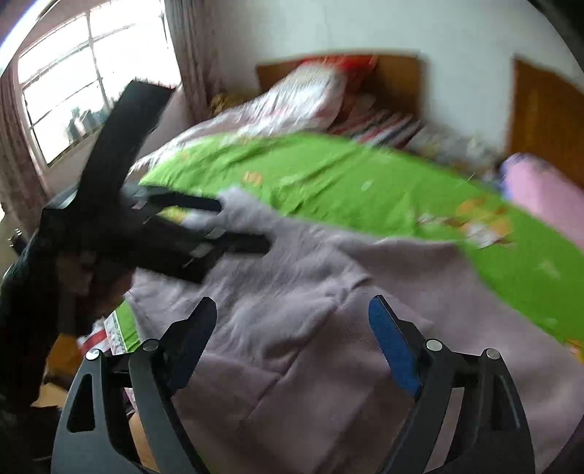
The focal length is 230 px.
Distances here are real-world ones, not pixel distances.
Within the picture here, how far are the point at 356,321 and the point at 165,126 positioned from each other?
2.29 meters

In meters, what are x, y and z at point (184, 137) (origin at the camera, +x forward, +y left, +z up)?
(1.106, 0.628, 0.613)

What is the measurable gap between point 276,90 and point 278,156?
1157 millimetres

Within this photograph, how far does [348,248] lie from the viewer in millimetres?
201

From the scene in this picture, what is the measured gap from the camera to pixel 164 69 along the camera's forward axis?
144.4 centimetres

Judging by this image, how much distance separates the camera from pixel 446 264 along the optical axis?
0.624 feet

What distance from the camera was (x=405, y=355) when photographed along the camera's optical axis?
7.0 centimetres

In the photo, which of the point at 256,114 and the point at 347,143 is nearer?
the point at 347,143

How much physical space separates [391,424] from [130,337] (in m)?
0.29

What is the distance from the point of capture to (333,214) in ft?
1.01

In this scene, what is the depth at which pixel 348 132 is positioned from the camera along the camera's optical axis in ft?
3.37

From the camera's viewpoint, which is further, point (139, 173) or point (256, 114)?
point (256, 114)

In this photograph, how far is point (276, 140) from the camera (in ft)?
1.82

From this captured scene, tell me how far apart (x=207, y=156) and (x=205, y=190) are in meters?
0.17

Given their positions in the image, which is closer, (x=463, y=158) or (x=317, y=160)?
(x=317, y=160)

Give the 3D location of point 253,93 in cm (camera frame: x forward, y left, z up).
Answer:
(181.4, 37.4, 144.3)

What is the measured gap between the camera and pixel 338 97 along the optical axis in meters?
1.02

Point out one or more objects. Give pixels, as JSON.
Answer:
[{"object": "window", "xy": [73, 95]}, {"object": "pants", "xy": [292, 346]}]
